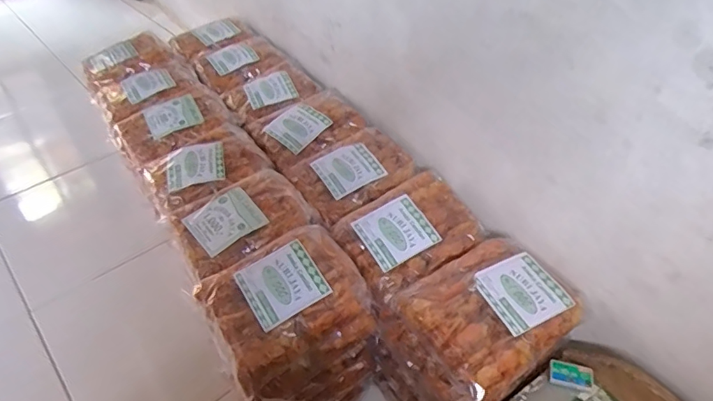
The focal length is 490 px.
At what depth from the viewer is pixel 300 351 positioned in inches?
24.23

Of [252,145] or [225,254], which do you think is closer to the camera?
[225,254]

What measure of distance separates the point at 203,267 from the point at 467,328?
0.374 m

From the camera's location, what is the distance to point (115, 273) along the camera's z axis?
1.021 m

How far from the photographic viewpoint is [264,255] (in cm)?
67.3

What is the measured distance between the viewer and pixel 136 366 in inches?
42.22

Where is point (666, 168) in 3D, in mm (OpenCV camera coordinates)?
(312, -32, 500)

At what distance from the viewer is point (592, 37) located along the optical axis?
511 mm

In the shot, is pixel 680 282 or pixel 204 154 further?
pixel 204 154

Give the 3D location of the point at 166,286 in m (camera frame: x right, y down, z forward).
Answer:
(-0.409, 0.185, 1.051)

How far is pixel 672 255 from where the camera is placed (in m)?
0.530

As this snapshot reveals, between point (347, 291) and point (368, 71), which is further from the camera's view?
point (368, 71)

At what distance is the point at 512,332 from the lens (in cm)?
60.2

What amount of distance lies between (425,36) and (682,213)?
0.416m

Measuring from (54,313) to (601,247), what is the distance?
1000 mm

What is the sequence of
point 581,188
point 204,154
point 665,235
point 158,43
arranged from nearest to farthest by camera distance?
point 665,235, point 581,188, point 204,154, point 158,43

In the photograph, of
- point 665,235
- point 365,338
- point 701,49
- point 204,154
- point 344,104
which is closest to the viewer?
point 701,49

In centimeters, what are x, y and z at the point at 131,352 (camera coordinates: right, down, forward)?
(-48.9, 32.9, 106.3)

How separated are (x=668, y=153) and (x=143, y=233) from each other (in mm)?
1455

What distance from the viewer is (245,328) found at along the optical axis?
0.622m

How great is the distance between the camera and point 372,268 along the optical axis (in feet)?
2.305

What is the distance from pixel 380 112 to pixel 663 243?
52.1 centimetres

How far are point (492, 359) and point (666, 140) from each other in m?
0.304
